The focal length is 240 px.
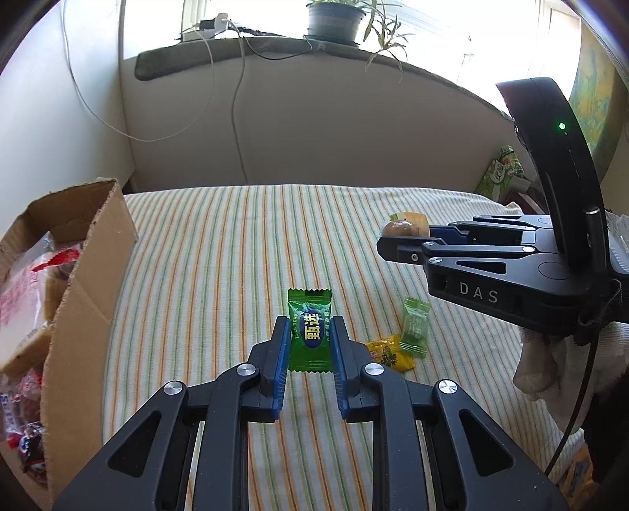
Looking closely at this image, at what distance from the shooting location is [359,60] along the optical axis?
0.403 meters

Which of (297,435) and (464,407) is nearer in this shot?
(464,407)

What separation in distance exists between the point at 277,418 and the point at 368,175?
2.246 ft

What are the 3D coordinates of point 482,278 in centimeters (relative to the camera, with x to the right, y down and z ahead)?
(6.8, 0.7, 7.7)

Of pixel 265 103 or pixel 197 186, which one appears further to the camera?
pixel 197 186

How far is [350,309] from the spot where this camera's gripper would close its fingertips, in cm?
5.3

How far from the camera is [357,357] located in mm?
88

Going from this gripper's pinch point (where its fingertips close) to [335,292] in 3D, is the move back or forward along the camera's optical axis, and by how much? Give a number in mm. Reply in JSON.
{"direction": "forward", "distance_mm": 52}

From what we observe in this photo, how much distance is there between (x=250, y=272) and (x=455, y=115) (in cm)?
74.3

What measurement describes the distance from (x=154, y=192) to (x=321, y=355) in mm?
257

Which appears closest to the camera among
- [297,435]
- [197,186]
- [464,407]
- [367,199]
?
[464,407]

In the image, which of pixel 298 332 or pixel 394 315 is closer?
pixel 298 332

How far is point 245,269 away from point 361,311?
0.310 ft

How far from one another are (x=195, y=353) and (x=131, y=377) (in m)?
0.052

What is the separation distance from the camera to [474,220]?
15.6 cm

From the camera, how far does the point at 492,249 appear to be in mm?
95

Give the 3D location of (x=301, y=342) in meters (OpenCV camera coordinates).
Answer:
(-0.004, 0.041, 0.116)

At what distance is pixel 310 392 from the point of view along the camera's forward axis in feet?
0.431

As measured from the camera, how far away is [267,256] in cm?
19.5

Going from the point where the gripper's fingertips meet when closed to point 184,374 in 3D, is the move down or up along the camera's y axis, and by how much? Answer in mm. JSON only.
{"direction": "down", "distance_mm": 36}

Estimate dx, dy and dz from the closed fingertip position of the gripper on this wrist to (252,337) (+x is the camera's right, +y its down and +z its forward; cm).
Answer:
(-3.7, 1.5, 2.0)

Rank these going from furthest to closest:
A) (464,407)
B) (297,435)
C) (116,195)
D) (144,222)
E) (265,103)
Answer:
(265,103), (144,222), (116,195), (297,435), (464,407)

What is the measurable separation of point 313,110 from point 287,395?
22.09 inches

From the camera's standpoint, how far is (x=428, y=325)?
0.170 meters

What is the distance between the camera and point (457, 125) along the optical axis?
1.820ft

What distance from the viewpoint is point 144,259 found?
0.574 ft

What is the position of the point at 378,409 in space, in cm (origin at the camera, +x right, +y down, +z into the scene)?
(2.2, 4.7, 6.5)
